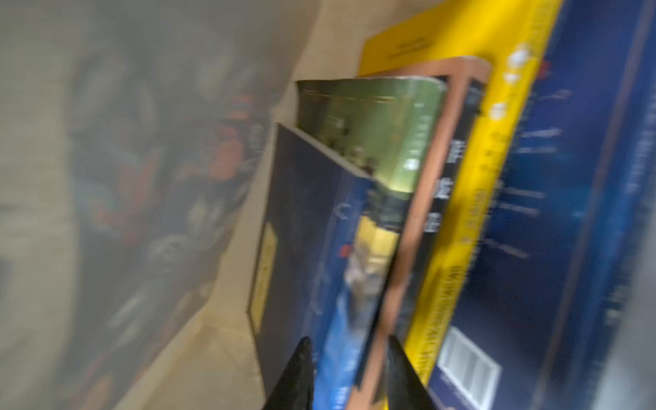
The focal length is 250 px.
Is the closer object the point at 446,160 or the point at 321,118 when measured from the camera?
the point at 446,160

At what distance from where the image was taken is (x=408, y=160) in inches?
3.59

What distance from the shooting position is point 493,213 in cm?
10.9

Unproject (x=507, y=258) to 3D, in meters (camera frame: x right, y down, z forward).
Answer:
(0.075, 0.021, 0.102)

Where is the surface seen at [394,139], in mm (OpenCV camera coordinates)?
(25, -23, 95)

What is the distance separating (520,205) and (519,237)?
0.47 inches

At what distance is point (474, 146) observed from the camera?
91 millimetres

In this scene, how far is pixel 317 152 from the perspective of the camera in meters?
0.142

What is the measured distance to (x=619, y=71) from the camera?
77 millimetres

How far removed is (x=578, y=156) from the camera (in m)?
0.085

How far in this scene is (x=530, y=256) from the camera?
0.312 ft

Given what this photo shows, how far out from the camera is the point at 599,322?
78 mm

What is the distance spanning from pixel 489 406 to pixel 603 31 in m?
0.137

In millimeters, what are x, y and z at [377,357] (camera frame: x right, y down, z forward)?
(21, 58, 103)

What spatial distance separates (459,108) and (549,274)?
0.214 feet

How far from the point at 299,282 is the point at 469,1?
148 millimetres

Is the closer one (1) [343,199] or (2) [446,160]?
(2) [446,160]

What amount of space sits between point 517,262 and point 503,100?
0.059 meters

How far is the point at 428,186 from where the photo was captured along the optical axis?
0.091m
